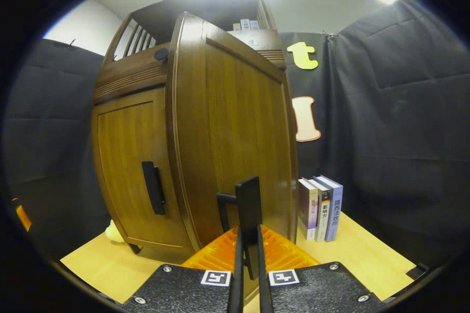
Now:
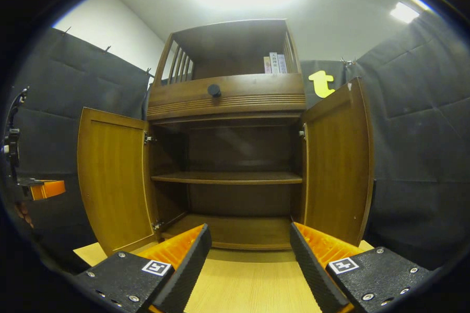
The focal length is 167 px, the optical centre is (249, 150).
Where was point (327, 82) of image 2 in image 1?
[308, 53]
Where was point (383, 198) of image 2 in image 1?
[380, 178]
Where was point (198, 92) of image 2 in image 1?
[146, 61]
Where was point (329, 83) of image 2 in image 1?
[310, 54]
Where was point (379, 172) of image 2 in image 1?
[374, 150]
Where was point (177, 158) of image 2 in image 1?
hidden
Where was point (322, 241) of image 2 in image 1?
on the gripper
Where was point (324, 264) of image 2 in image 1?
on the gripper
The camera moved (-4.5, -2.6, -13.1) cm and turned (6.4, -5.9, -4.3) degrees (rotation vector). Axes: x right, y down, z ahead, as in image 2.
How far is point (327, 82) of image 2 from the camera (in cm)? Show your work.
Same point in image 1: (308, 53)
Lens distortion: too large to triangulate
Estimated depth: about 112.3 cm
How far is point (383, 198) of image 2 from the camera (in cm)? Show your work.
Same point in image 1: (380, 178)
Lens distortion: too large to triangulate
Estimated depth: about 65.9 cm
